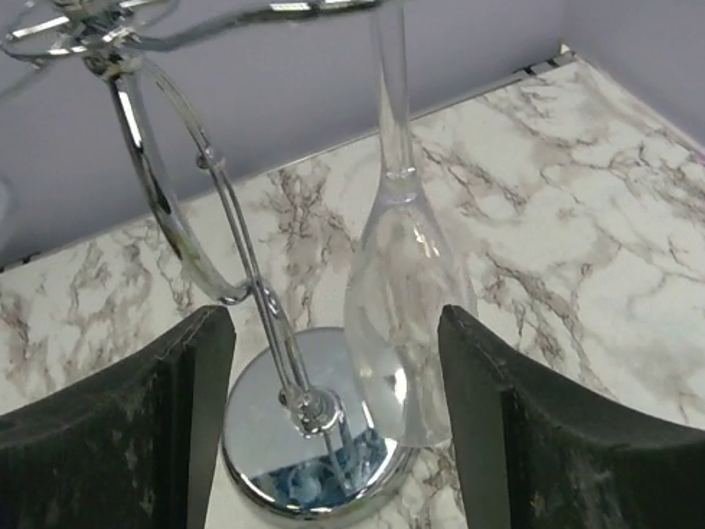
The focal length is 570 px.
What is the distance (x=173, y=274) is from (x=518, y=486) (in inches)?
19.68

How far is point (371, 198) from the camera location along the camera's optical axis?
0.548 metres

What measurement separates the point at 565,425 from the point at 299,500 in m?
0.330

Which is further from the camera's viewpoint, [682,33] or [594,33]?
[594,33]

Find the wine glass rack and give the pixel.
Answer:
(307, 453)

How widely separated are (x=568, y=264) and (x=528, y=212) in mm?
65

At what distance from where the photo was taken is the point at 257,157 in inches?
25.20

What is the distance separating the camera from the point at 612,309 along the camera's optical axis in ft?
1.399

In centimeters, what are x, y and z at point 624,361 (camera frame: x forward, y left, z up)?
(40.0, -19.3, -6.8)

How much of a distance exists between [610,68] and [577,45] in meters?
0.060

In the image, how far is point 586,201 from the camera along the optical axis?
49.4 centimetres

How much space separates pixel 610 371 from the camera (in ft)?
1.305

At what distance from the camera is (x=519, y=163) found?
0.539 m

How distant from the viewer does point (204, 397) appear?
4.75 inches

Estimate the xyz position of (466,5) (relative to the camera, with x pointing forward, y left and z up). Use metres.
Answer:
(0.593, -0.122, 0.278)

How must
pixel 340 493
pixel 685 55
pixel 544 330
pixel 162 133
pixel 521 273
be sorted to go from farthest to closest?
pixel 162 133, pixel 685 55, pixel 521 273, pixel 544 330, pixel 340 493

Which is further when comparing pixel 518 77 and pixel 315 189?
pixel 518 77

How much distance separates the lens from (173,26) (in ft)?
1.671
